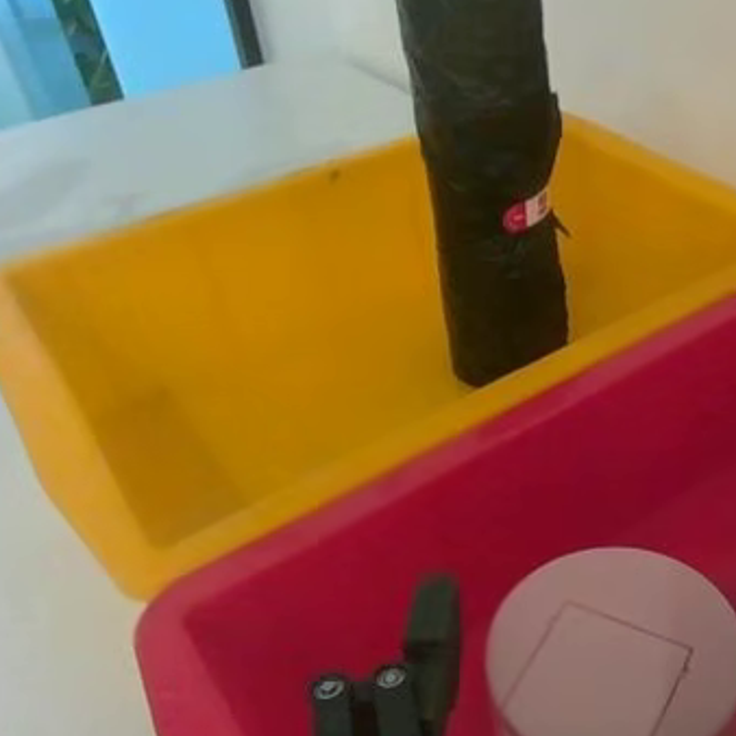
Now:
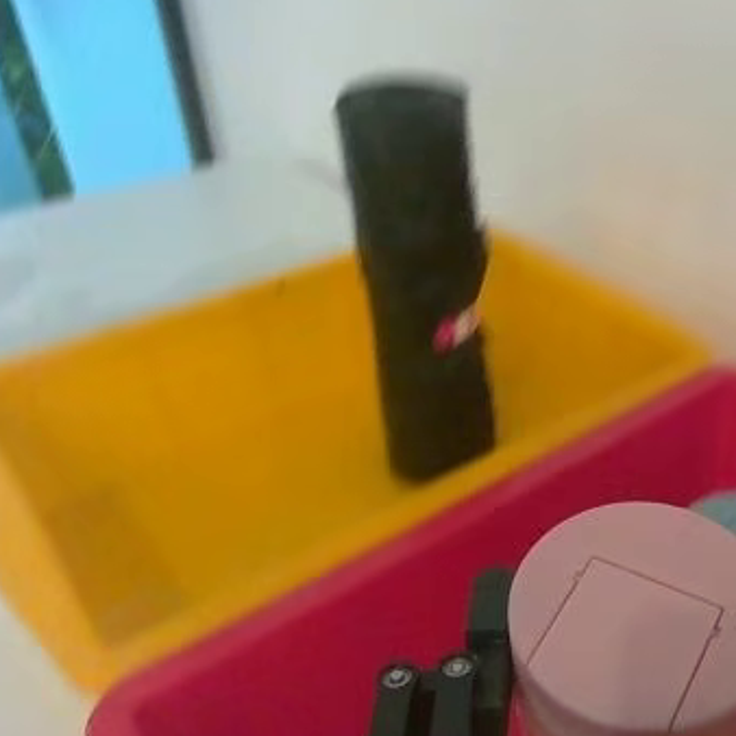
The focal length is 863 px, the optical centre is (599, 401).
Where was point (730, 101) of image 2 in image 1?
out of view
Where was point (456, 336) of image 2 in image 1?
[527, 218]
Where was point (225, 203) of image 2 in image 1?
[275, 103]
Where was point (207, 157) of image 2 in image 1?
[257, 62]
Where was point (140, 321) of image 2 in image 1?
[187, 209]
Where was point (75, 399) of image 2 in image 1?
[122, 293]
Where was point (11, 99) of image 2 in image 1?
[65, 21]
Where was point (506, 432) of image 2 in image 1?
[578, 331]
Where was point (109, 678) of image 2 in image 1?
[158, 583]
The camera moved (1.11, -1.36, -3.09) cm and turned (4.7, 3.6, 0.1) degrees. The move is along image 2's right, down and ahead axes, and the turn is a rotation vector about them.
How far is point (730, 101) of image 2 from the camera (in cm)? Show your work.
Match in image 1: out of view, so can't triangulate
Depth ≈ 36.4 cm
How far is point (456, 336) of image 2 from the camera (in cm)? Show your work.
Match in image 1: (527, 218)
Lens distortion: small
Without the rotation = (527, 218) rotated by (-4.7, -3.6, -0.1) degrees = (473, 290)
Parallax in y = 290 - 336 = -46 px
Pixels from centre = 290 - 401 = -111 px
Depth = (focal length * move down - pixels from centre * move ahead) / parallax = (863 * (-1.36) - (-111) * (-3.09)) / (-46) = (-1173.68 - 342.99) / (-46) = -1516.67 / (-46) = 33.0 cm
